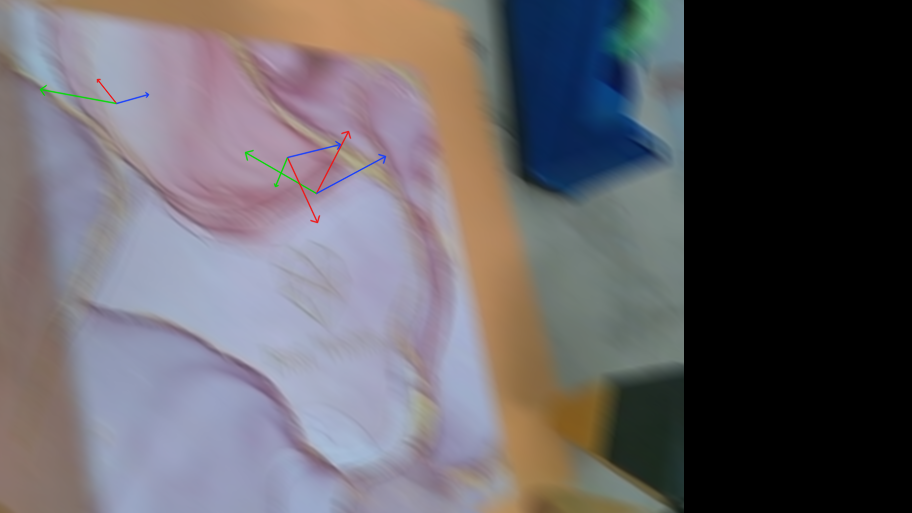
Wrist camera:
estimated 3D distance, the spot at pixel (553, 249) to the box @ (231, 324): 13 in
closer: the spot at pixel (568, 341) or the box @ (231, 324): the box @ (231, 324)
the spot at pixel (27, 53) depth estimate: 6 in
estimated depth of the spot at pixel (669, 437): 13 in
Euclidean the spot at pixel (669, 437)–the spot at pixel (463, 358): 6 in
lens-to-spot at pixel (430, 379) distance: 9 in
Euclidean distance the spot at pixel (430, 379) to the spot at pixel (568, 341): 10 in
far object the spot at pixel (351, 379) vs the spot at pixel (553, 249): the spot at pixel (553, 249)
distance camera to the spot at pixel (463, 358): 10 in
